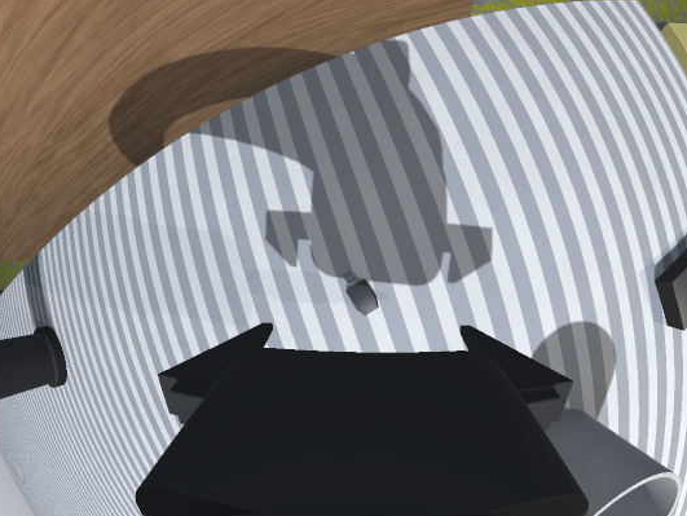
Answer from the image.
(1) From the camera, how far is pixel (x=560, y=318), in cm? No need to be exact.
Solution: 18 centimetres
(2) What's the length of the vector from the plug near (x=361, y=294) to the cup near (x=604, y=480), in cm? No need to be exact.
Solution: 19 centimetres
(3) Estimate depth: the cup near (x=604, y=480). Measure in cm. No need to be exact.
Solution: 9 centimetres
